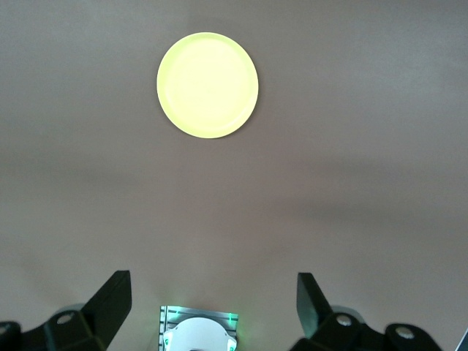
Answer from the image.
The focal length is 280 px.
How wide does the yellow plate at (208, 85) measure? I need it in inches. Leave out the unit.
7.3
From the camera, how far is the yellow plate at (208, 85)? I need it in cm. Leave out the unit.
52.5
